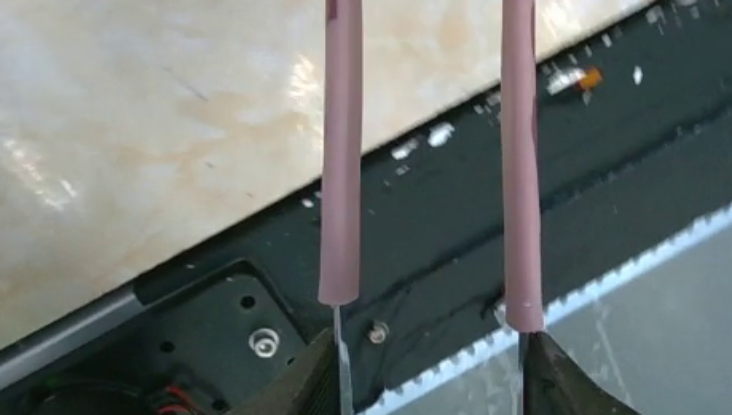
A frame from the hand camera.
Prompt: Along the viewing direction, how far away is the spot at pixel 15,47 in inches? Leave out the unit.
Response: 10.0

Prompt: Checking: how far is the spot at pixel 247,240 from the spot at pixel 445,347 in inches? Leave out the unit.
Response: 4.5

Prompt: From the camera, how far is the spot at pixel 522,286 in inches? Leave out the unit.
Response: 5.1

